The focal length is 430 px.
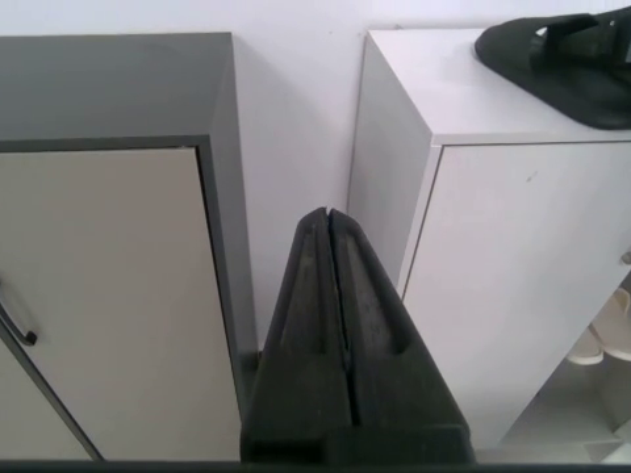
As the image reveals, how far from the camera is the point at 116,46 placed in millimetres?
479

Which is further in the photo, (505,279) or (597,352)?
(597,352)

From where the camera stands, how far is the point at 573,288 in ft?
1.635

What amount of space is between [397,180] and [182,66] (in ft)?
0.827

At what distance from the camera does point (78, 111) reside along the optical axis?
1.171ft

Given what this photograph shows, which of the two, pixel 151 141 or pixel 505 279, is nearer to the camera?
pixel 151 141

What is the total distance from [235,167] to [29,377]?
376 millimetres

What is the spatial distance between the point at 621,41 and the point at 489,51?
0.375 feet

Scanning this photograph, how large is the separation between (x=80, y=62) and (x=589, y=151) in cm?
49.6

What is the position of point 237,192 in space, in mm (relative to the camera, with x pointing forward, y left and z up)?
(559, 103, 57)

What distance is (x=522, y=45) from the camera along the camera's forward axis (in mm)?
415

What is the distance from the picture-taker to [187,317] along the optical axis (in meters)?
0.475

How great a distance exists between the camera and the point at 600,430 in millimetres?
820

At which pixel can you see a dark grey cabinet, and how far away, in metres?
(45, 79), 0.404 metres

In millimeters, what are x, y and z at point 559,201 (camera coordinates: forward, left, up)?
(410, -225, 32)

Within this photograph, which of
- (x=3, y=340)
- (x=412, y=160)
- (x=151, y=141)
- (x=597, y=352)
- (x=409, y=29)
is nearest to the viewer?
(x=151, y=141)

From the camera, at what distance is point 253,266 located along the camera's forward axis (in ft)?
2.704

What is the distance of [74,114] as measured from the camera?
0.353 metres

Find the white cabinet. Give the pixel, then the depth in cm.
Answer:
[505,237], 43.3 cm
